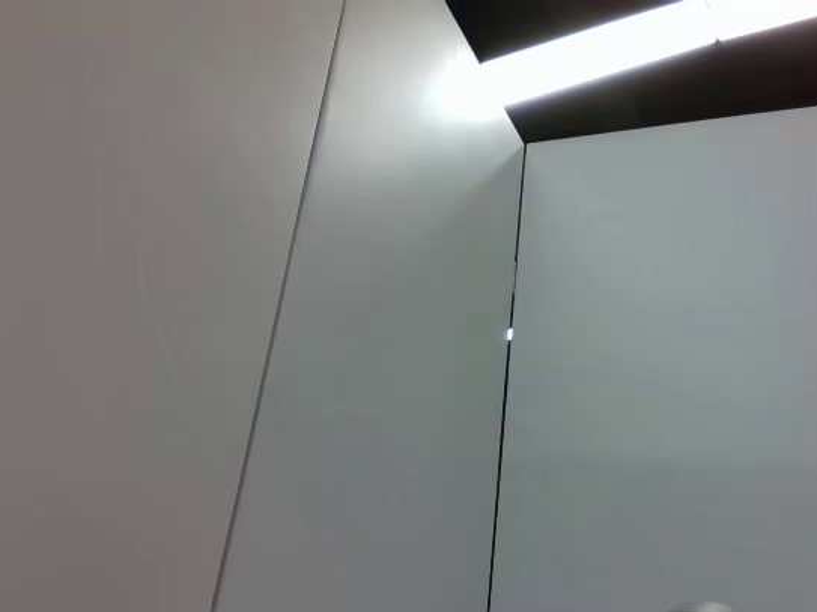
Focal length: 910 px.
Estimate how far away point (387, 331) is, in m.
0.786
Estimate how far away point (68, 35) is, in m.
0.487
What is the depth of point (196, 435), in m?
0.550
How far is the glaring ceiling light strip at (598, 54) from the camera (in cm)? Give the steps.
Physical size ≈ 14.2 cm
Edge pixels: (591, 29), (605, 76)
Size in the image = √((605 - 591)² + (76 - 29)²) = 49 px
Depth = focal length × physical size / size in the image = 910 × 14.2 / 49 = 263.7 cm
